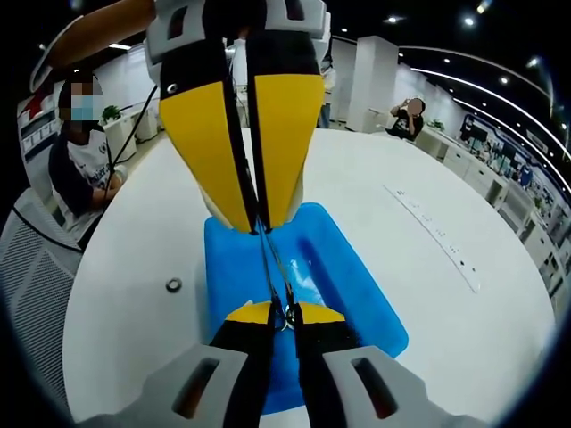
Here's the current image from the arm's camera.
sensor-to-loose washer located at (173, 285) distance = 16.2 centimeters
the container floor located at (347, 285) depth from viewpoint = 15.4 centimeters
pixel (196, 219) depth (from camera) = 24.2 centimeters
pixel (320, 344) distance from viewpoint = 6.2 centimeters
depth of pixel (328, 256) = 18.2 centimeters
